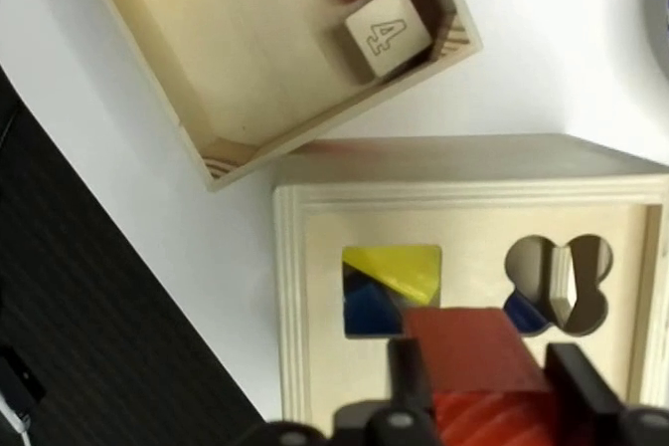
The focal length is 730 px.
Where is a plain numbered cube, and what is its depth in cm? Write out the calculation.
Position in the image: (388, 28)
Edges: (371, 1), (408, 60)
Apparent span = √((408 − 371)² + (60 − 1)²) = 70 px
Real span ≈ 3.0 cm
Distance from the camera = focal length × real span ÷ apparent span = 730 × 3.0 ÷ 70 = 31.3 cm
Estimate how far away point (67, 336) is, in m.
1.258
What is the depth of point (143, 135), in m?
0.370
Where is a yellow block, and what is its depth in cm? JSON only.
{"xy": [402, 267], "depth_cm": 26.8}
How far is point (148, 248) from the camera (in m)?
0.388
